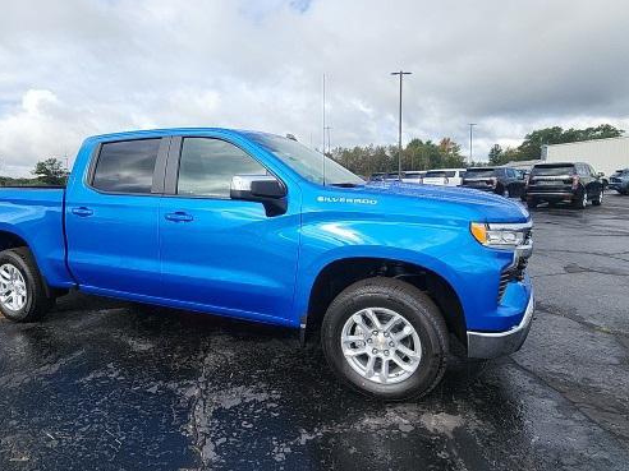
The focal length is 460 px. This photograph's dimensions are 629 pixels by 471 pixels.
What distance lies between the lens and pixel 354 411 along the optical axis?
2.97 meters

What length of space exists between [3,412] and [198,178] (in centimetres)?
211

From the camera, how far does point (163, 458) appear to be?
2433mm

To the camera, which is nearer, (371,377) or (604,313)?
(371,377)

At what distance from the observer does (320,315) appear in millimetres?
3483

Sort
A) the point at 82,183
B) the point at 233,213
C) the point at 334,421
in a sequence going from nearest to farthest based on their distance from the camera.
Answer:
the point at 334,421 → the point at 233,213 → the point at 82,183

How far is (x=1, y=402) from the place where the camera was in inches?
117

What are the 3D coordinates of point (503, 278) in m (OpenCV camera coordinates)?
(1.19, 0.28, 3.00)

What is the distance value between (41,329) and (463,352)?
3960mm

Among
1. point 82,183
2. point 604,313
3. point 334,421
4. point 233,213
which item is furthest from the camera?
point 604,313

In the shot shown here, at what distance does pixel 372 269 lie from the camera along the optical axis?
131 inches

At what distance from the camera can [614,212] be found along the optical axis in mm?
17654

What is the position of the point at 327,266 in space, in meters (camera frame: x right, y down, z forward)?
(0.09, 0.21, 3.17)

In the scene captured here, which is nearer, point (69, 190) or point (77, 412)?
point (77, 412)

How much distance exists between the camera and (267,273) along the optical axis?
3324 mm

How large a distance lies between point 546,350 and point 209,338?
291 cm

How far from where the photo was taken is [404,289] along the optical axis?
306 centimetres

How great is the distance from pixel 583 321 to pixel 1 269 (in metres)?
5.96

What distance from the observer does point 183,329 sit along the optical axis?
14.2 feet

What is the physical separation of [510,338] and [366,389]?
0.98m

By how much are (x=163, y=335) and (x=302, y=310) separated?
66.0 inches

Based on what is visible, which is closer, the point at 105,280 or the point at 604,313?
the point at 105,280

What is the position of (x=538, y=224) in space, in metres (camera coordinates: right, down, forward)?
(6.39, -0.33, 13.66)
